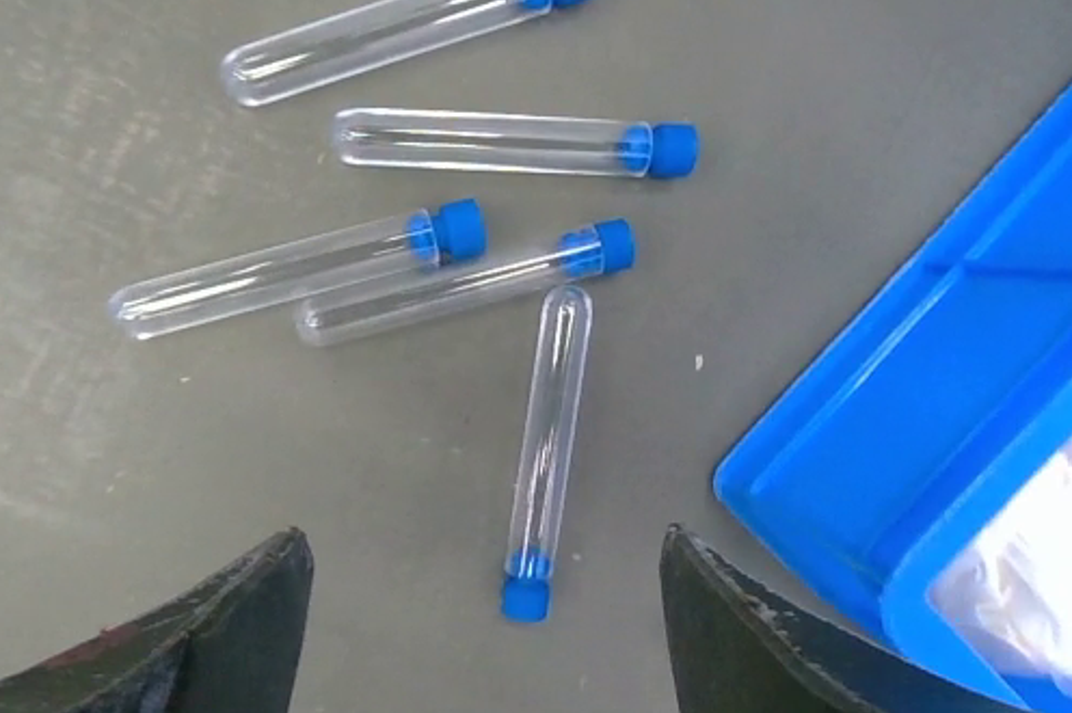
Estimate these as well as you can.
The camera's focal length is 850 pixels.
**Question:** Assuming the lens faces south, is the blue-capped test tube at (x=407, y=139) west or east of the blue cap at (x=675, y=139)?
**Answer:** east

**Question:** If the image is rotated 180 degrees, which side of the blue-capped test tube at (x=407, y=139) does the blue cap at (x=675, y=139) end up on: left or right?
**Answer:** left

